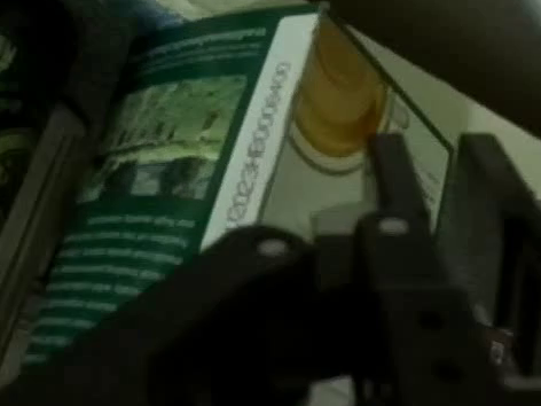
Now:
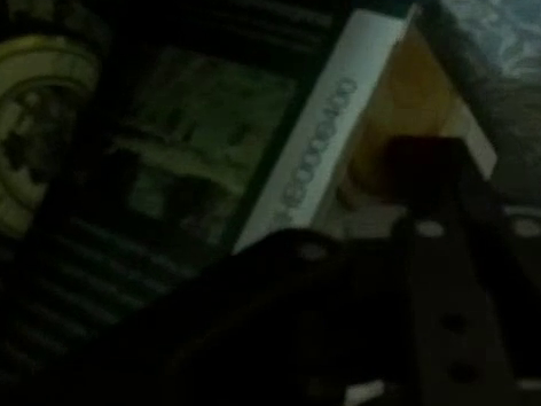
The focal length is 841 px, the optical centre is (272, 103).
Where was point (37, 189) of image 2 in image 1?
[6, 221]
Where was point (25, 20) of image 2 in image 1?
[7, 114]
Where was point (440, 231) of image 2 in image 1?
on the gripper
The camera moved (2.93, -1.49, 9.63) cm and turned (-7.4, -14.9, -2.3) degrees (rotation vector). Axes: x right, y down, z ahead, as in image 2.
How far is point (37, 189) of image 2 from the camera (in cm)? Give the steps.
Same point in image 1: (6, 221)
Lens distortion: small
Corrected for the turn = (6, 221) rotated by (7.4, 14.9, 2.3) degrees = (232, 102)
Shift in x = 232 - 37 = 195 px
Pixels from centre = 232 - 272 = -40 px
Depth = (focal length · move right - pixels from centre · move ahead) / shift = (841 · 2.93 - (-40) · 9.63) / 195 = (2464.13 - (-385.2)) / 195 = 2849.33 / 195 = 14.6 cm
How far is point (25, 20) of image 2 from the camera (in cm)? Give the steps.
Same point in image 1: (7, 114)
Lens distortion: small
Corrected for the turn = (7, 114) rotated by (7.4, 14.9, 2.3) degrees = (235, 0)
Shift in x = 235 - 25 = 210 px
Pixels from centre = 235 - 272 = -37 px
Depth = (focal length · move right - pixels from centre · move ahead) / shift = (841 · 2.93 - (-37) · 9.63) / 210 = (2464.13 - (-356.31)) / 210 = 2820.44 / 210 = 13.4 cm
